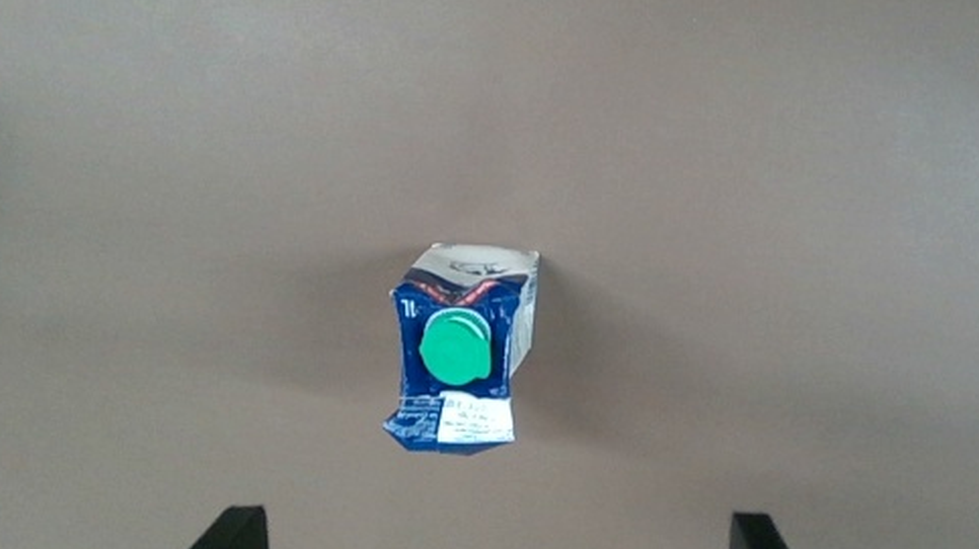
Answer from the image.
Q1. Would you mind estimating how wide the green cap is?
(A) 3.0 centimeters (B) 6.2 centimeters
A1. (A)

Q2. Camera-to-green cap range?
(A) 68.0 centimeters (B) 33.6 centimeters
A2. (B)

